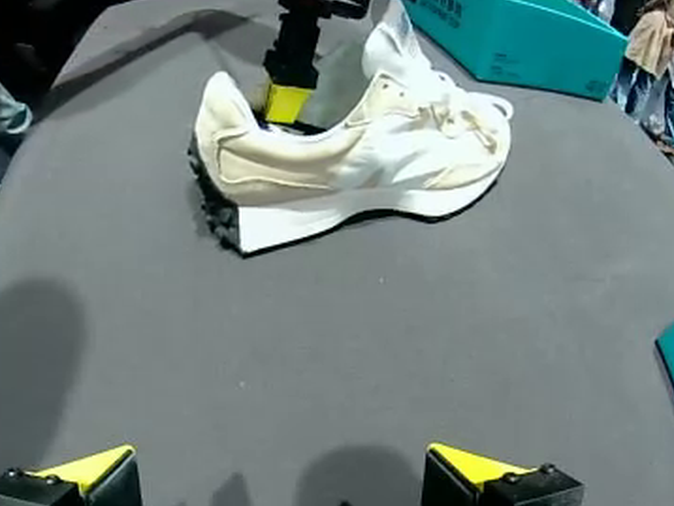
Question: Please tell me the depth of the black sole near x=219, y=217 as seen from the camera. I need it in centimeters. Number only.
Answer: 27.8

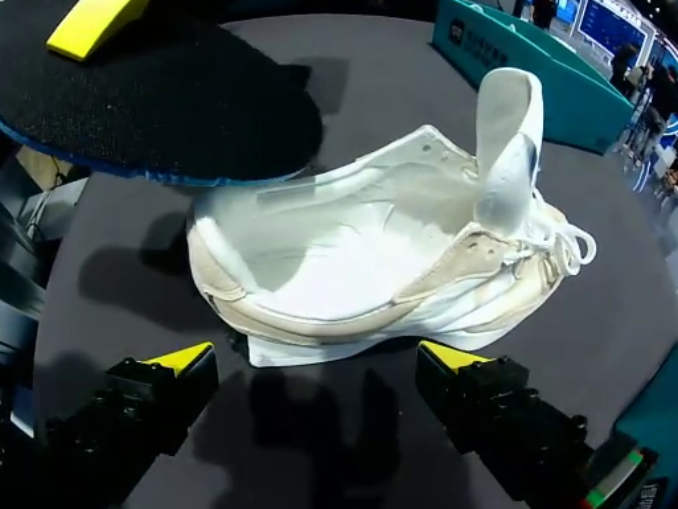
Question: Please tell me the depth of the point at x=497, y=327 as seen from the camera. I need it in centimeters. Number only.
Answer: 16.6

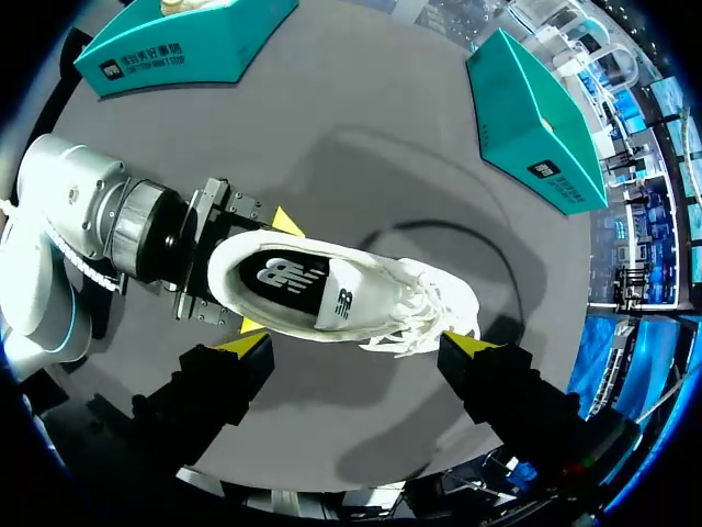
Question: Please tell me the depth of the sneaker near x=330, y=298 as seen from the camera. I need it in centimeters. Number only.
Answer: 15.6

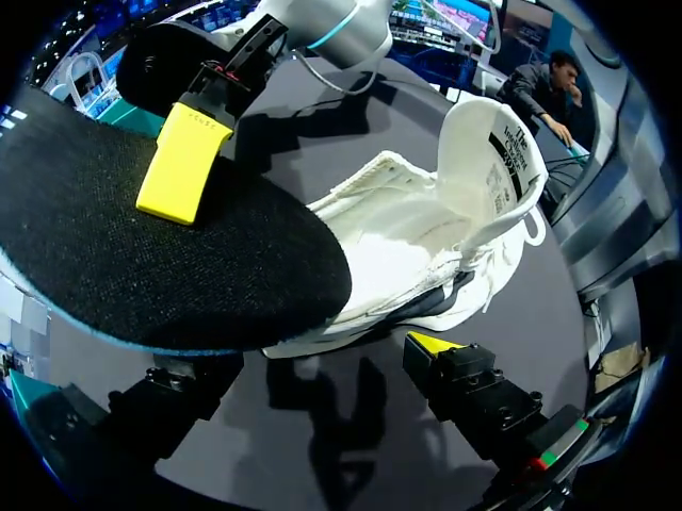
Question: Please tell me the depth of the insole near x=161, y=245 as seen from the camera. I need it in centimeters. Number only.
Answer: 5.1

